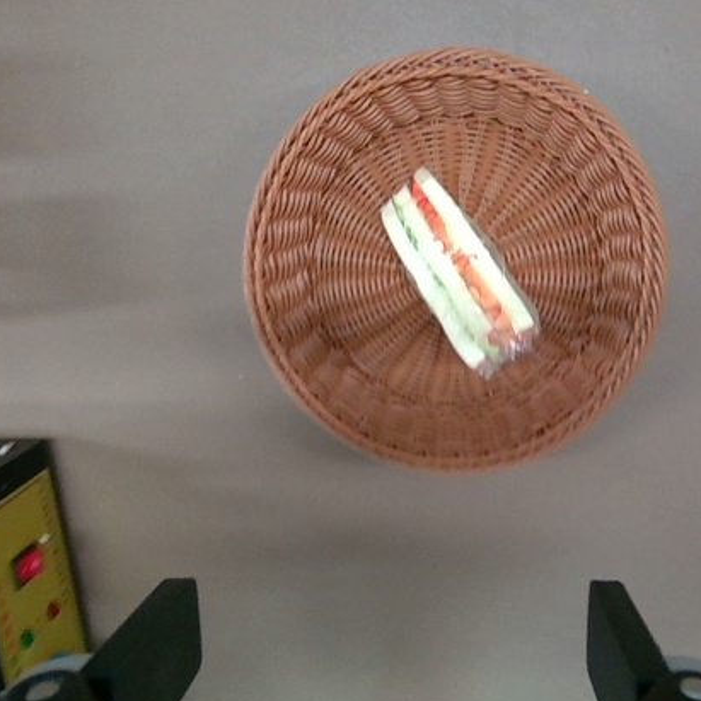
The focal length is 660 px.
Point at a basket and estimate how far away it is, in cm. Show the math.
Pixel: (299, 266)
Edge pixels: (454, 48), (454, 469)
Size in pixels = 469 - 48 = 421 px
Physical size ≈ 29.0 cm
Distance = focal length × physical size / size in pixels = 660 × 29.0 / 421 = 45.5 cm
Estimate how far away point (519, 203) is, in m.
0.480
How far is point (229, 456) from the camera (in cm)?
56.0
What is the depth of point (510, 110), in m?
0.450
